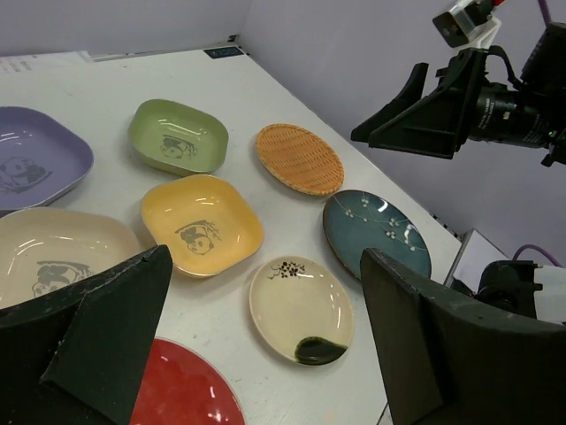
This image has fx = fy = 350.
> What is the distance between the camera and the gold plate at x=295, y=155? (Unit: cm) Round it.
65
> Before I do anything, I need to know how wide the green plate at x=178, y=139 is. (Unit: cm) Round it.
15
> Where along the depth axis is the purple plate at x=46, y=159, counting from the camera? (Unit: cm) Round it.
44
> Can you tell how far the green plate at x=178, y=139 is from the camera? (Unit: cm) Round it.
57
